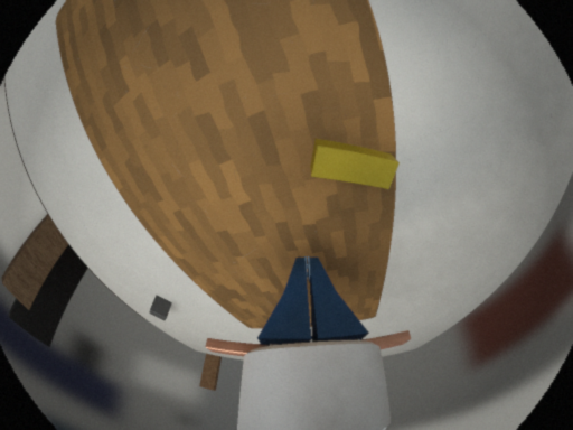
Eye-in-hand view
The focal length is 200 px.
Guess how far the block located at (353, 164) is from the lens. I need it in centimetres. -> 10.7
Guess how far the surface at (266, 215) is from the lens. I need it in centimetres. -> 15.5
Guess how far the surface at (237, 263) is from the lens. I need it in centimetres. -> 19.9
